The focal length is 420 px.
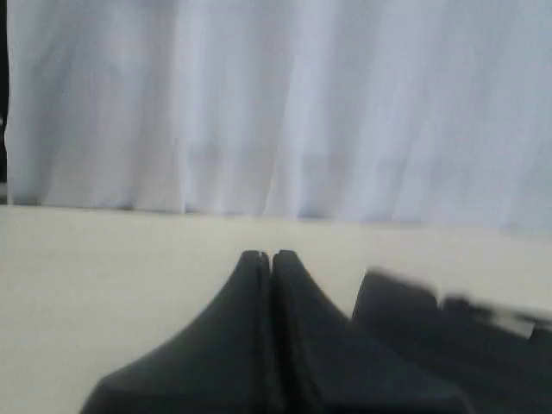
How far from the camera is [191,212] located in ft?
2.297

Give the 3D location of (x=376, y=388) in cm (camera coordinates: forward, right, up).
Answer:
(5.4, 1.3, -2.5)

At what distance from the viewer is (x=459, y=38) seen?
69.4 centimetres

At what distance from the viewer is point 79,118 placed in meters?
0.604

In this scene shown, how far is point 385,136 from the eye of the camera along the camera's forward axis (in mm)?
730

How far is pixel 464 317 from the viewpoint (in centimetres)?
44.7

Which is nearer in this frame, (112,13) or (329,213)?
(112,13)

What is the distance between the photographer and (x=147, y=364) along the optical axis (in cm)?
6.2

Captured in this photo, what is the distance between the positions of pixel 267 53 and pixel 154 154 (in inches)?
9.02

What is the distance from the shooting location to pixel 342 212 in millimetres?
769

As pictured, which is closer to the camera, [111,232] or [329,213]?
[111,232]

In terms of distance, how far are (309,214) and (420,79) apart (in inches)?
11.51

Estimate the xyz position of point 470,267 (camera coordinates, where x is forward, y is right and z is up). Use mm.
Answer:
(678, 311, -127)

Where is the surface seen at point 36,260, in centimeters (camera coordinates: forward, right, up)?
(51.7, -28.6, -8.7)

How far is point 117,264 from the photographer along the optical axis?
535mm

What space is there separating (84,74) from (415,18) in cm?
49.6

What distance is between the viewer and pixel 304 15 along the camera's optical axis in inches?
24.58

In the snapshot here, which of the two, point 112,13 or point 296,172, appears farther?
point 296,172

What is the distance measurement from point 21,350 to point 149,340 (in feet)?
0.362

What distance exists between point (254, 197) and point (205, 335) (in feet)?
2.120

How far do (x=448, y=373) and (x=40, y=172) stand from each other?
1.901ft
